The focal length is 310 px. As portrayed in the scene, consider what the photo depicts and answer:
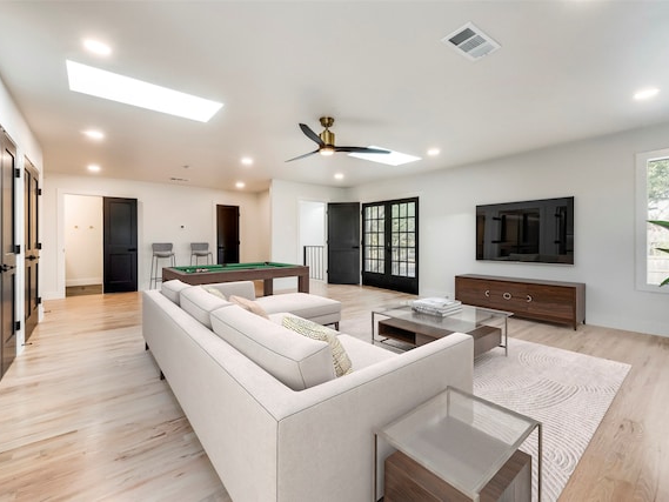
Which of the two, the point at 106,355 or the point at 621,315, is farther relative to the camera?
the point at 621,315

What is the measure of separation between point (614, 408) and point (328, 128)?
3666 mm

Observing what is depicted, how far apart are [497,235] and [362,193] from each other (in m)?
3.52

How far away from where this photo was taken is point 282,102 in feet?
10.2

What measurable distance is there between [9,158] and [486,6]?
13.6 ft

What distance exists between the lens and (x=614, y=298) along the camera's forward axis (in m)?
4.31

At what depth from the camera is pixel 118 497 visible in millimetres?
1403

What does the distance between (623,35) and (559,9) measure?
2.20 ft

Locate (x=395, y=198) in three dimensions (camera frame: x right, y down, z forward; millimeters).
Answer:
(1385, -1220, 7198)

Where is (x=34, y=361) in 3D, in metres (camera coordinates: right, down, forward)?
(-2.92, 1.07, 2.89)

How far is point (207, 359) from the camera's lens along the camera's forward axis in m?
1.44

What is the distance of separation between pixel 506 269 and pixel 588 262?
3.63ft

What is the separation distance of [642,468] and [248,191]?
8466 millimetres

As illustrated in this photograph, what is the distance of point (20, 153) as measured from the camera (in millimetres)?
3166

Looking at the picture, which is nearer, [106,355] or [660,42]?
[660,42]

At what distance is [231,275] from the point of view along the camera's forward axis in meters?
4.46

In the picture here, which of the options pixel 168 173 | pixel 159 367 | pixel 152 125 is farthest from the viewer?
pixel 168 173

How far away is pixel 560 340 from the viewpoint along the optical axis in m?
3.80

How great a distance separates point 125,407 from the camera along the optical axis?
216 cm

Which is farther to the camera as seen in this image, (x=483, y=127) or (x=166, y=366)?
(x=483, y=127)

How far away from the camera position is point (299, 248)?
7473 mm

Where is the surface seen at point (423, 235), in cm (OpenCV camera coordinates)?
(187, -33, 666)

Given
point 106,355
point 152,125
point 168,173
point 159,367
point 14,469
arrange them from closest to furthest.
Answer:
1. point 14,469
2. point 159,367
3. point 106,355
4. point 152,125
5. point 168,173
